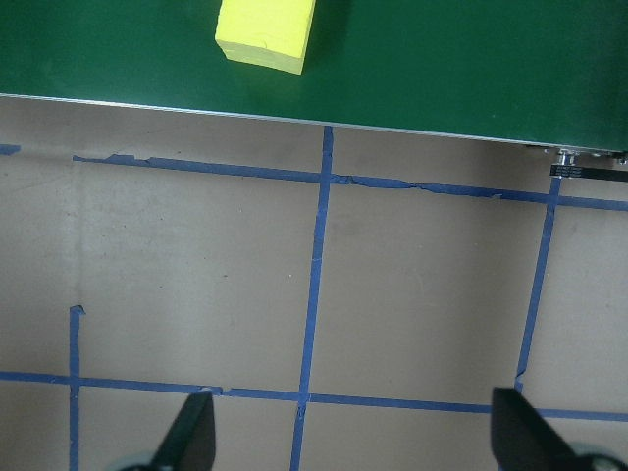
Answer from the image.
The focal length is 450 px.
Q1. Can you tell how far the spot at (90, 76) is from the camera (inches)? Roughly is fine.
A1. 15 inches

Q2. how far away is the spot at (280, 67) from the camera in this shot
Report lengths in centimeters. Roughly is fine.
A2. 36 centimeters

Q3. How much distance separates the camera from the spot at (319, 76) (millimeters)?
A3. 379 millimeters

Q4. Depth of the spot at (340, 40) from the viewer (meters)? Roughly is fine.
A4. 0.38 meters

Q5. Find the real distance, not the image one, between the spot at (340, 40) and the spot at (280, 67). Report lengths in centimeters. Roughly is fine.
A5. 6 centimeters

